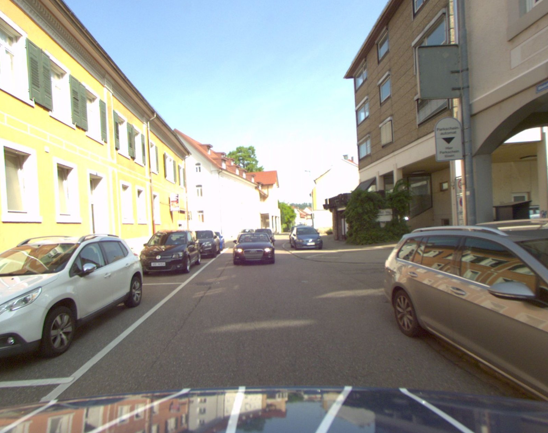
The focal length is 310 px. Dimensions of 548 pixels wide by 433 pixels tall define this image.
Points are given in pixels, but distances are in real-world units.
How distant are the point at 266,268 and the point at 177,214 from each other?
545 inches

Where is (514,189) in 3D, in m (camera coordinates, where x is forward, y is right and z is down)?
(22.03, 15.21, -1.70)

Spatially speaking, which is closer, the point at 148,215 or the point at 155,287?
the point at 155,287

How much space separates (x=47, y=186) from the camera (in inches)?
337

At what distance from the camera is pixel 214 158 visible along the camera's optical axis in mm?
39573

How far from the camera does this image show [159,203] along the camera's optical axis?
64.2 feet

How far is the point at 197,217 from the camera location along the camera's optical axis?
38596mm

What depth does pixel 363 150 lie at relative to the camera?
2872 cm

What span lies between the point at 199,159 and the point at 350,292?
3418cm

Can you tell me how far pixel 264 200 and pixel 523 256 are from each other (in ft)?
194

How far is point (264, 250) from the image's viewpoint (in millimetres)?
13544

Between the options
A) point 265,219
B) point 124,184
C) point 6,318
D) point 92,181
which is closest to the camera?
point 6,318

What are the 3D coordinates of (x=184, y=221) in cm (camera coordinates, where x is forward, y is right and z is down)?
(2632, -789, 40)

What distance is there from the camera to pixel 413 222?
24.7m

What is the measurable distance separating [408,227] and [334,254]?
33.1 feet

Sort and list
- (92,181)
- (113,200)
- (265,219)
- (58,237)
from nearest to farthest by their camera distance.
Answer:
1. (58,237)
2. (92,181)
3. (113,200)
4. (265,219)

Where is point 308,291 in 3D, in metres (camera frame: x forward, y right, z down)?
(7.93, 0.82, 1.88)

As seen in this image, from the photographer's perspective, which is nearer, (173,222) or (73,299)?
(73,299)

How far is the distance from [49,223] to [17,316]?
21.1ft

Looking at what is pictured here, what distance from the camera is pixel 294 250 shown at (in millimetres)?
22095

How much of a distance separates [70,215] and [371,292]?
957 centimetres

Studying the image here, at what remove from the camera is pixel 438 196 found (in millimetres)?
24392

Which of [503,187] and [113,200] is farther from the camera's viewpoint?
[503,187]
